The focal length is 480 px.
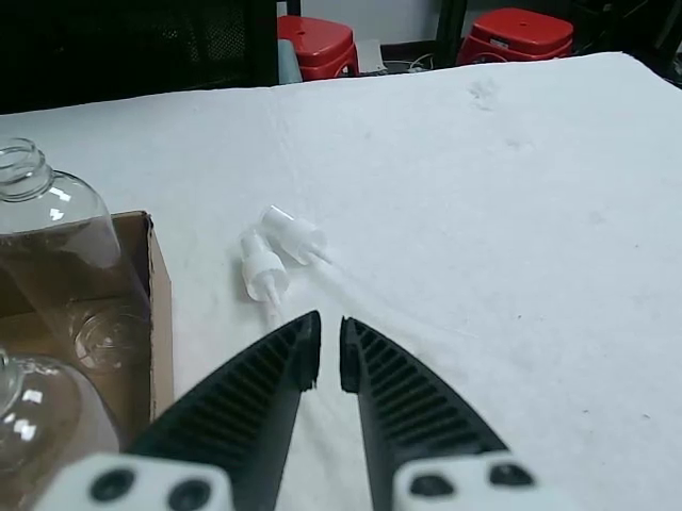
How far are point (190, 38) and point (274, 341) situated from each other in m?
0.46

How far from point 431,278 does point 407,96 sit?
22.8 centimetres

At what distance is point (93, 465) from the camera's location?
8.0cm

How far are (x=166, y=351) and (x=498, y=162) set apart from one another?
0.943 ft

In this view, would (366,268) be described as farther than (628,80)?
No

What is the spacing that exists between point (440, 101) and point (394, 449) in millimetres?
421

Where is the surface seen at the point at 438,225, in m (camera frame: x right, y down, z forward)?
(0.073, -0.017, 0.339)

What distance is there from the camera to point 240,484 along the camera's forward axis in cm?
8.5

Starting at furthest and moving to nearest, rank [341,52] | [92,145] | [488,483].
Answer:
[341,52]
[92,145]
[488,483]

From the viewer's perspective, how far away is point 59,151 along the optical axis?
403 millimetres

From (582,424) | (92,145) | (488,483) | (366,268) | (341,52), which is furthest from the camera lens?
(341,52)

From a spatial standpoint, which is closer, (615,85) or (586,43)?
(615,85)

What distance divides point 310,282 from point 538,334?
136mm

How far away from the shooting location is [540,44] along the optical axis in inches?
53.48

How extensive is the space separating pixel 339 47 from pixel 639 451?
1282 millimetres

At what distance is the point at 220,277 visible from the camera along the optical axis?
0.31 m

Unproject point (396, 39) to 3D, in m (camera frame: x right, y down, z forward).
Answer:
(0.242, -0.817, 1.893)

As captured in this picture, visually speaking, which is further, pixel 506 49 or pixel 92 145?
pixel 506 49

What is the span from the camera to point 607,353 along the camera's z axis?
0.874ft

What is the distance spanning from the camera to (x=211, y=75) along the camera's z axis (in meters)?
0.53

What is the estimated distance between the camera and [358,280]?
0.995ft

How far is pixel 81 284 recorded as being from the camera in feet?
0.68

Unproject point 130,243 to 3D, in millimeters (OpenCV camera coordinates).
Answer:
(-105, -3, 249)
